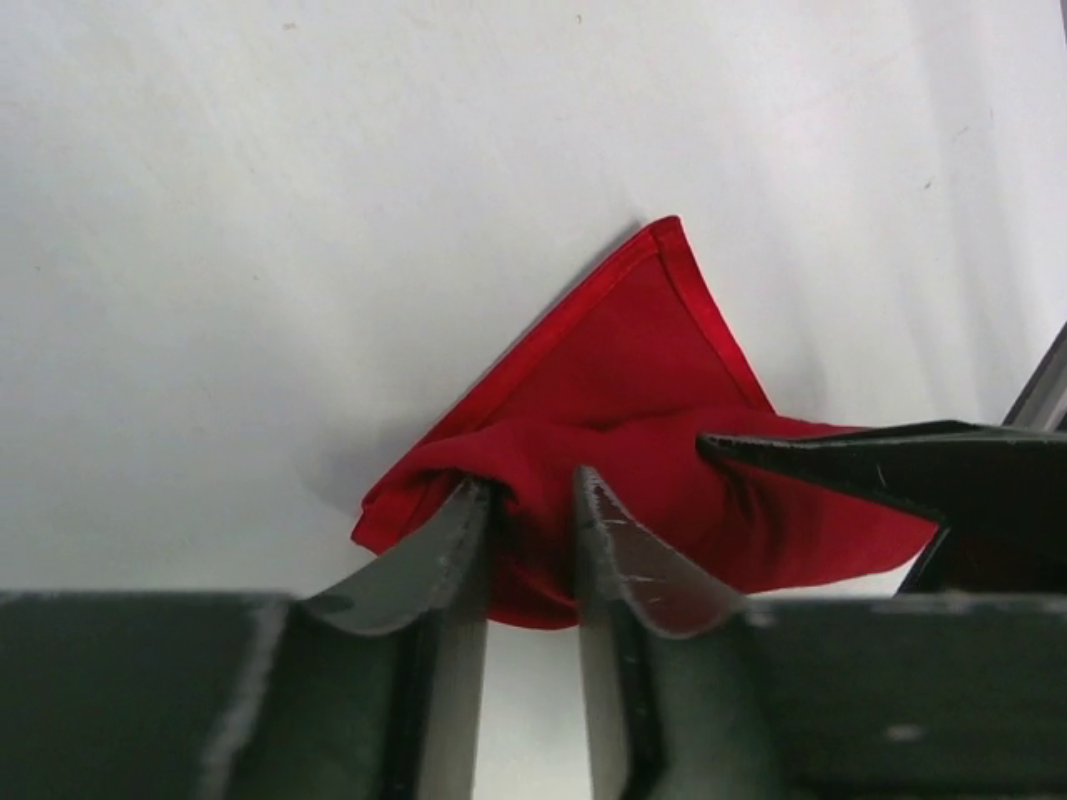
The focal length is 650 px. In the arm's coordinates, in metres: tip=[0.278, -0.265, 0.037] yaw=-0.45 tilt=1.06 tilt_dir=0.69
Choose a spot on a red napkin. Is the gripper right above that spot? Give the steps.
Red napkin: at (631, 367)
Going straight down, the gripper lands at: (526, 481)
Offset right in the image ~ 0.053 m
Offset up in the image ~ 0.030 m
Image right, in the arm's axes = (cos(yaw), sin(yaw)) = (cos(-0.45), sin(-0.45)) = (0.900, -0.435)
Image up, in the arm's axes = (-sin(yaw), cos(yaw)) = (0.435, 0.900)
Move = offset right * image right + offset up * image up = 0.053 * (0.900, -0.435) + 0.030 * (0.435, 0.900) = (0.061, 0.004) m
New position = tip + move = (0.278, -0.265) + (0.061, 0.004) = (0.339, -0.261) m
Length of the move = sqrt(0.061**2 + 0.004**2) = 0.061 m
Lined up (within 0.02 m)? 0.061 >= 0.02, so no
